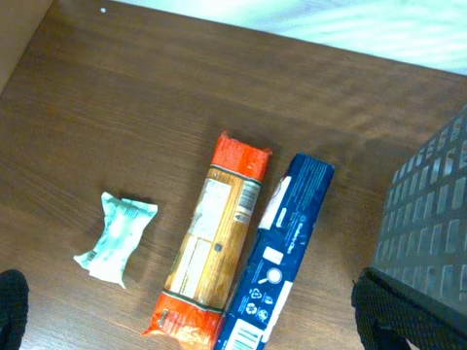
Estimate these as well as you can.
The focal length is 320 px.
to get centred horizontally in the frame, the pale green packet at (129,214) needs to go right.
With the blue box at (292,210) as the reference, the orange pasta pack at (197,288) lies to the left in the picture.
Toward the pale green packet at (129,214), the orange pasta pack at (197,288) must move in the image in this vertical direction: up.
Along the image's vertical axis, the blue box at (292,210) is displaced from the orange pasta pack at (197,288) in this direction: up.
